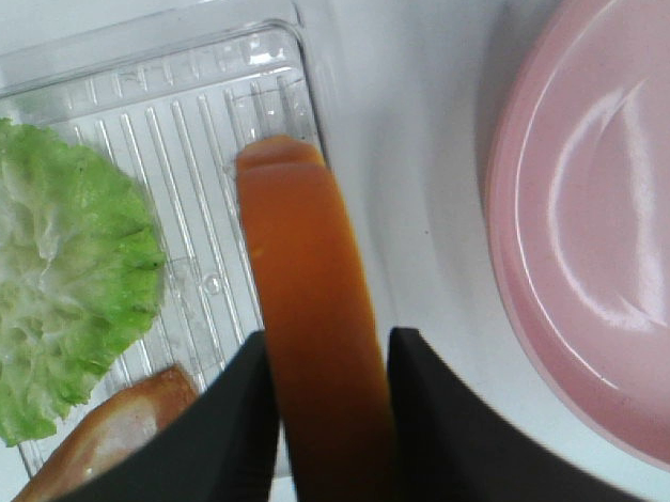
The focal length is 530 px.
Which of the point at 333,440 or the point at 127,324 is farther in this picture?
the point at 127,324

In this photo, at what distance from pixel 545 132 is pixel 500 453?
152mm

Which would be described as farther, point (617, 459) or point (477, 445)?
point (617, 459)

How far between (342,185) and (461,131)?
5.1 centimetres

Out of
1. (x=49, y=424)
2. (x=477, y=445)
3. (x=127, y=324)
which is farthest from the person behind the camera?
(x=127, y=324)

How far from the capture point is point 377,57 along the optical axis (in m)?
0.202

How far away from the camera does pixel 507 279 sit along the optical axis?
0.194 m

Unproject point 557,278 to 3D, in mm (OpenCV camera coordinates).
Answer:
(86, 10, 207)

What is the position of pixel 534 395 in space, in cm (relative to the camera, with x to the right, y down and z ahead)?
(8.4, 6.1, 22.8)

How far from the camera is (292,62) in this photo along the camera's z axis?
0.203 m

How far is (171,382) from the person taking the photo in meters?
0.233

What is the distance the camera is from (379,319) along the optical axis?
225 mm

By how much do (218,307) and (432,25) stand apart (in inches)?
5.64

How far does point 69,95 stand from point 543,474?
21.6 cm

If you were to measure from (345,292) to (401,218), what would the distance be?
131 mm

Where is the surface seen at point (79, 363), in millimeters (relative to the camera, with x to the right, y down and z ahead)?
(-104, 46, 217)

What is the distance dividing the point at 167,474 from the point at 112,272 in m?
0.169

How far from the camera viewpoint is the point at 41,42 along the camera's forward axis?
0.208m

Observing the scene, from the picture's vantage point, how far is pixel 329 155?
0.692ft

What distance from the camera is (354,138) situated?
209 mm

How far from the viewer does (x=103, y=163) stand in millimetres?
214

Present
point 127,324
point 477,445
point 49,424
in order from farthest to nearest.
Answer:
point 127,324, point 49,424, point 477,445
